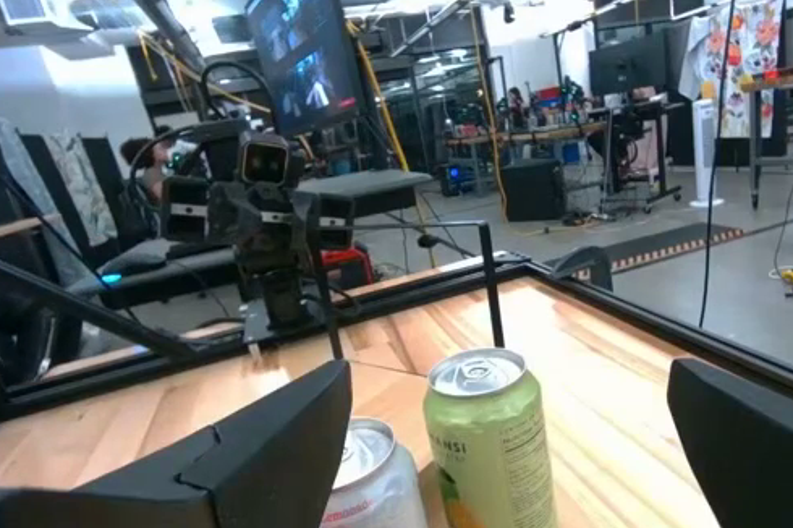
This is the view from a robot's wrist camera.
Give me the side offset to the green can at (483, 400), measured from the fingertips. Looks like 0.4 cm left.
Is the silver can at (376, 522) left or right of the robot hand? Left.
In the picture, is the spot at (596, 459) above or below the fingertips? In the picture, the spot at (596, 459) is below the fingertips.
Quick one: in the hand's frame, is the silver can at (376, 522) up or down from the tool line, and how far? 11.2 cm down.
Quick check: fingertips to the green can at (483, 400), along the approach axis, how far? The green can at (483, 400): 13.0 cm.
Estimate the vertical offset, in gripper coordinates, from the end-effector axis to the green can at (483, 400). Go 8.9 cm down.
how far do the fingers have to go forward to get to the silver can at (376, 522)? It's 7.3 cm.
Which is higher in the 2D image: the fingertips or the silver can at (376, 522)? In the 2D image, the fingertips appear higher than the silver can at (376, 522).
